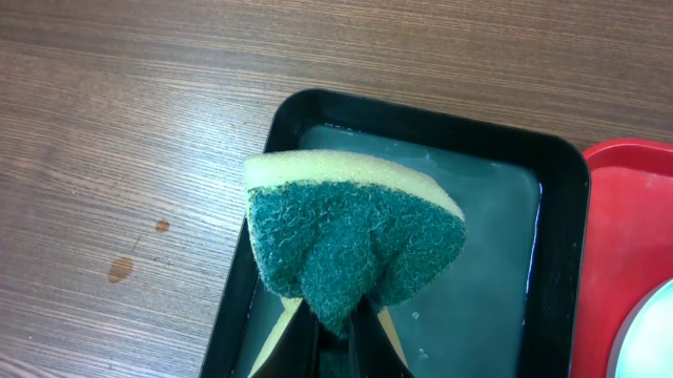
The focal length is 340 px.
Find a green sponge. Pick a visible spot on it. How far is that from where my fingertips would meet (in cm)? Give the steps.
Where the fingertips would meet: pixel (333, 310), depth ≈ 9.5 cm
Green sponge: pixel (355, 222), depth ≈ 7.0 cm
Forward = object depth − fingertip depth = 7.0 − 9.5 = -2.5 cm
Right of the fingertips ≈ 0.5 cm
Down from the fingertips ≈ -2.7 cm
Straight-line distance = √(forward² + right² + down²) = √((-2.5)² + 0.5² + (-2.7)²) = 3.7 cm
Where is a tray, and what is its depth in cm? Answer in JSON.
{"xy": [510, 171], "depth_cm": 23.1}
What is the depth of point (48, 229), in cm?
24.9
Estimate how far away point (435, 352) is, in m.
0.212
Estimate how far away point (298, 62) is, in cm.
26.3
